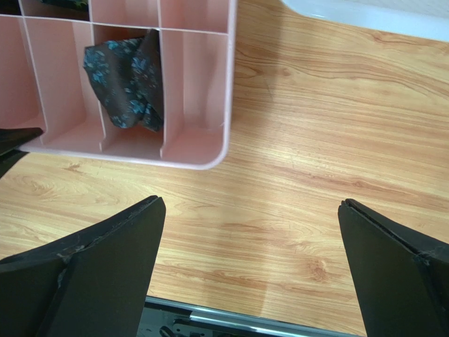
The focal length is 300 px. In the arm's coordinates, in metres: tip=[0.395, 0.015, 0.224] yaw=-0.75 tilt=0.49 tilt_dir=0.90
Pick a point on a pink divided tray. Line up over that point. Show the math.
Pink divided tray: at (23, 88)
Spot straight below the gripper: (261, 112)
Error right in the picture ≈ -0.259 m
Error up in the picture ≈ 0.033 m
Picture right, in the arm's axes = (cos(yaw), sin(yaw)) = (cos(-0.75), sin(-0.75)) = (0.732, -0.682)
Picture up, in the arm's axes = (-sin(yaw), cos(yaw)) = (0.682, 0.732)
Move = error right * picture right + error up * picture up = -0.259 * (0.732, -0.682) + 0.033 * (0.682, 0.732) = (-0.167, 0.201) m
Target = tip + move = (0.395, 0.015) + (-0.167, 0.201) = (0.228, 0.216) m
Distance to move = sqrt((-0.167)^2 + 0.201^2) = 0.261 m
Lined up before moving (within 0.02 m)? 0.261 >= 0.02, so no
